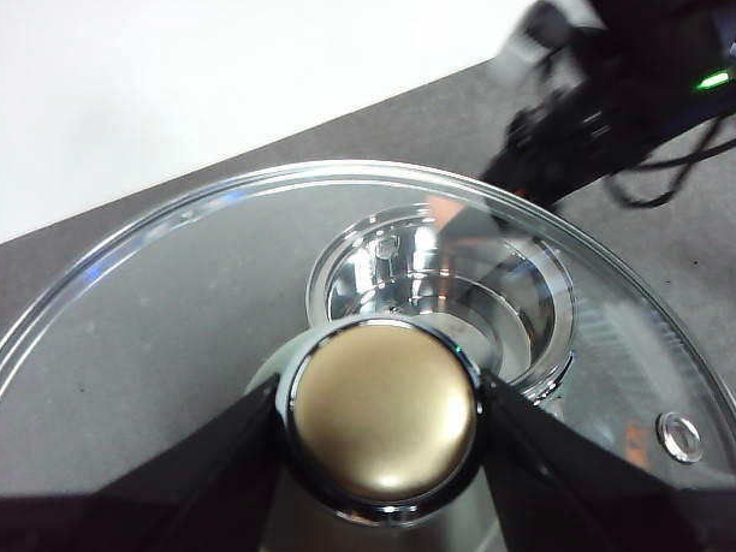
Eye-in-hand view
- The surface at 729,63 closer than the surface at 123,514? True or false?
= false
- Is the surface at 516,474 at a shallower depth than the surface at 235,159? True or false?
= true
- Could you figure out which of the surface at 568,176 and the surface at 108,415 is farther away?
= surface at 108,415
